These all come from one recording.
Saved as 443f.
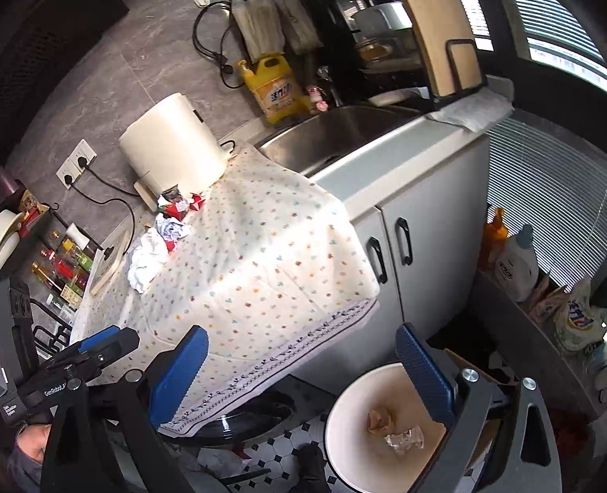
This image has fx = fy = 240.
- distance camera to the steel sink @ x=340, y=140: 0.657 meters.
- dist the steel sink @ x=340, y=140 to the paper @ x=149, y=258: 0.582 meters.
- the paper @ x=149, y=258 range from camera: 0.390 meters.
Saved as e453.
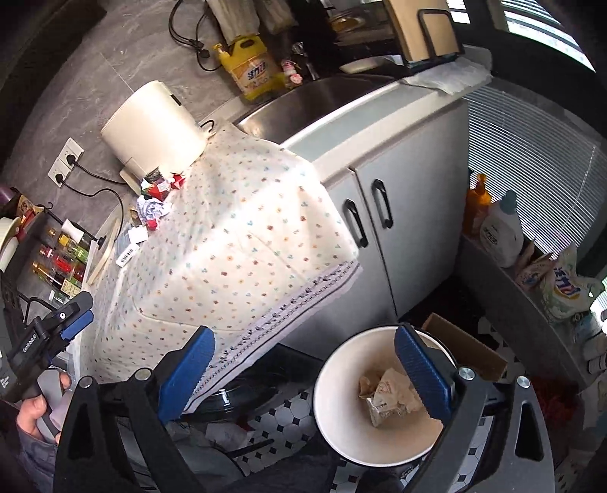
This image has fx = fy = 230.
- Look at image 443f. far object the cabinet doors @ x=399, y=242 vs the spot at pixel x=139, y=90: The spot at pixel x=139, y=90.
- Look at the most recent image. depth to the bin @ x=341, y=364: 0.391 meters.
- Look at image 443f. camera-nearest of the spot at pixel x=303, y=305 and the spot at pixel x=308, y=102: The spot at pixel x=303, y=305.
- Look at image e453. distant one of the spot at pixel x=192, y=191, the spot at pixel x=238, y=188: The spot at pixel x=192, y=191.
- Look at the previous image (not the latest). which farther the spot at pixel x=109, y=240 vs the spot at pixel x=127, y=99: The spot at pixel x=109, y=240.
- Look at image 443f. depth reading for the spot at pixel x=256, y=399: 0.588 meters.
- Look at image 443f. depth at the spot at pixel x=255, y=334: 0.354 meters.
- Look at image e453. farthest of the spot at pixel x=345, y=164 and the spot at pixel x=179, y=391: The spot at pixel x=345, y=164.
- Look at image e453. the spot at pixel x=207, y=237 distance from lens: 0.278 meters.
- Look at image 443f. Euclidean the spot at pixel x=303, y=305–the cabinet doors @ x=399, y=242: 0.203 meters.
